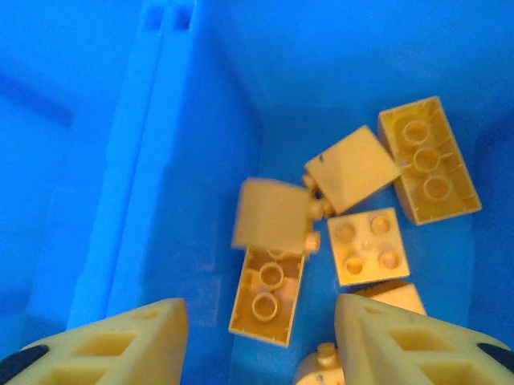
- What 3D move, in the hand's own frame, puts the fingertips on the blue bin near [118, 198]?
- 44 mm to the left / 29 mm up / 18 mm forward.
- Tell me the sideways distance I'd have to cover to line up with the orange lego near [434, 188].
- 90 mm to the right.
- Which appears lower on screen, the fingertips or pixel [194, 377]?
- Pixel [194, 377].
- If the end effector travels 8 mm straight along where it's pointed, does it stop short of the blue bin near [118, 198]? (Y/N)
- Y
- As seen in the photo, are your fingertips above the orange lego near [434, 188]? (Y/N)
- N.
